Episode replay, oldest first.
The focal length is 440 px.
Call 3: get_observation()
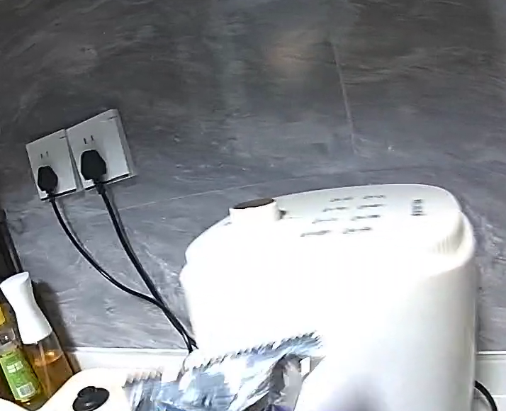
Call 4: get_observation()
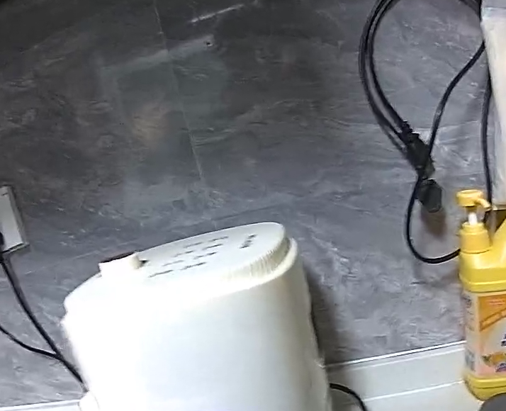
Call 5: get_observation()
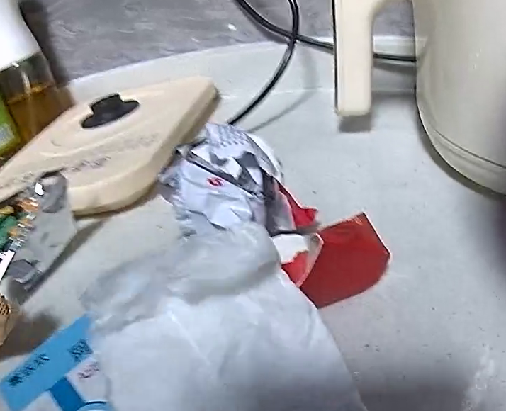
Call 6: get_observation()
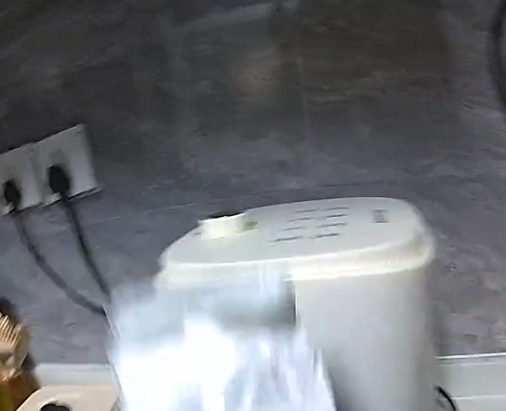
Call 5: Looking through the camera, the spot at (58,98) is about 45 centimetres away.
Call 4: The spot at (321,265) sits 51 centimetres from the camera.
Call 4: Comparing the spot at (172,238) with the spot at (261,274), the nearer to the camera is the spot at (261,274).
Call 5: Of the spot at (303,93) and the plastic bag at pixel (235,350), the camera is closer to the plastic bag at pixel (235,350).
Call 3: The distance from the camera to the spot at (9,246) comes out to 64 centimetres.
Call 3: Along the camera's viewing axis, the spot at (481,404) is 37 centimetres out.
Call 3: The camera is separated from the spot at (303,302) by 23 centimetres.
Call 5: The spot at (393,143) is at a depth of 30 centimetres.
